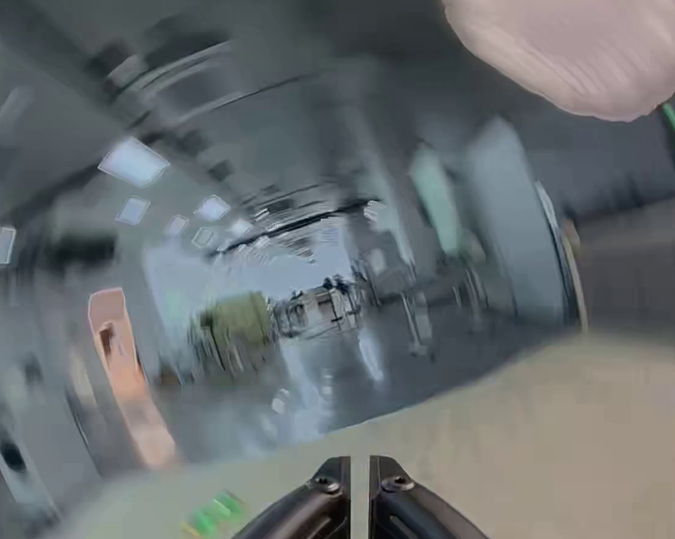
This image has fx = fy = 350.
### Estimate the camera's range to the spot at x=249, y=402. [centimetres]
~346.7 centimetres

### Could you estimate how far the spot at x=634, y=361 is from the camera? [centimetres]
~75.6 centimetres

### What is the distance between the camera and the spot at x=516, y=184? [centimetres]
~290.0 centimetres

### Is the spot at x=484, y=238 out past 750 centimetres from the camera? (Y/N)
N

